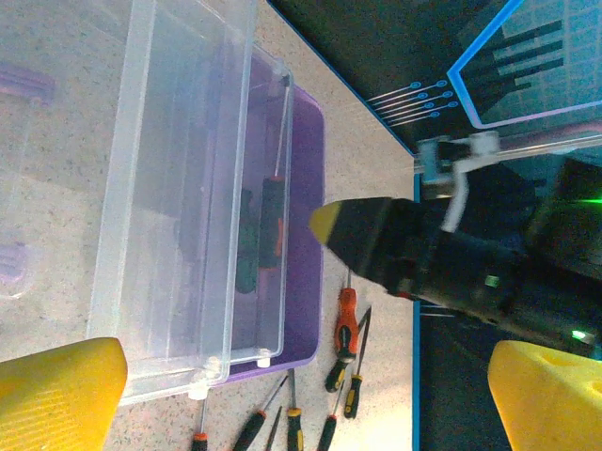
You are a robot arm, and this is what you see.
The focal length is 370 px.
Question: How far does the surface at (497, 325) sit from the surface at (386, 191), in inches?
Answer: 19.1 inches.

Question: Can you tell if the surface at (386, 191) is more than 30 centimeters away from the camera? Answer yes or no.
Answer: Yes.

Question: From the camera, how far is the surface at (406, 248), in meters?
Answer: 0.249 meters.

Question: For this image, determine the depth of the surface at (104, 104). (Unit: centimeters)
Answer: 27.6 centimeters.

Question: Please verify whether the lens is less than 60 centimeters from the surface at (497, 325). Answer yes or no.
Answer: Yes.

